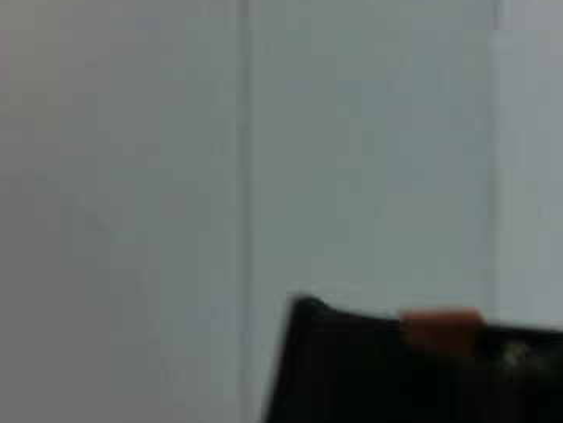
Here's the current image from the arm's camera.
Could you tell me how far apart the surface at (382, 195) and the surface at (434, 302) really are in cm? 13.6 cm
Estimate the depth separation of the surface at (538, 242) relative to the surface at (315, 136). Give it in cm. 17.0 cm
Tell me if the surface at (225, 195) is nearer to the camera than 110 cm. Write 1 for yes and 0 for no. 1
